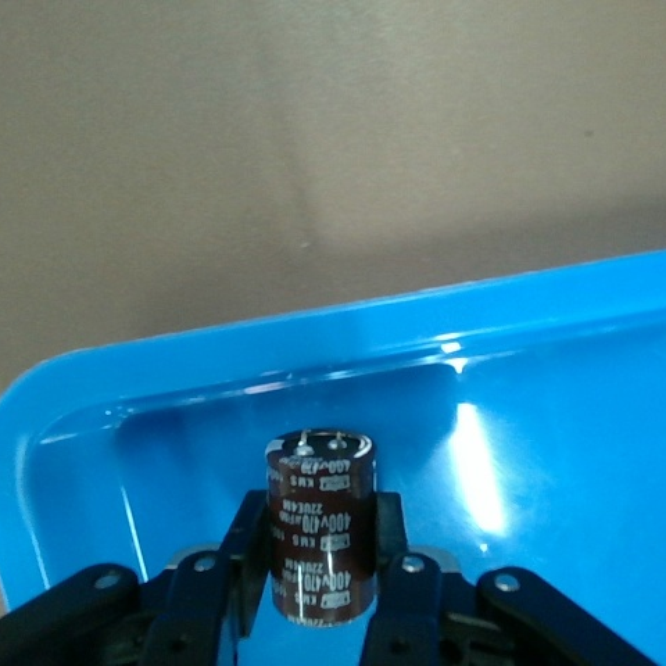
[INFO] the capacitor_width (cm): 2.7
[INFO] the capacitor major axis length (cm): 5.0
[INFO] distance from camera to the capacitor (cm): 13.3
